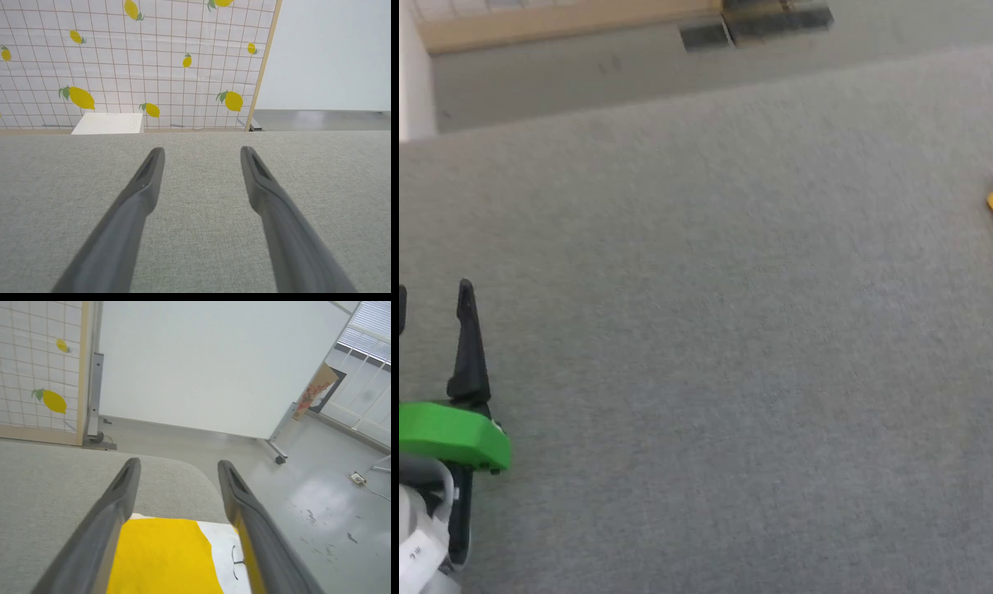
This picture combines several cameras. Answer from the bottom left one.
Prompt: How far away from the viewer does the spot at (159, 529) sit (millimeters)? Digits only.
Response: 251

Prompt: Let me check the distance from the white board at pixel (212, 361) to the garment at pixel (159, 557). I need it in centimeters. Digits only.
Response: 96.4

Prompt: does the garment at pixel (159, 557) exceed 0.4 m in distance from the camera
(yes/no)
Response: no

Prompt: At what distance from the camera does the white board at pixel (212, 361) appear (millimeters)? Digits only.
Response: 1006

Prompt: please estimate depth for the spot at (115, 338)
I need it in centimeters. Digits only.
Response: 80.6

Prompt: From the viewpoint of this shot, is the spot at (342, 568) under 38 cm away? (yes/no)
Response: no

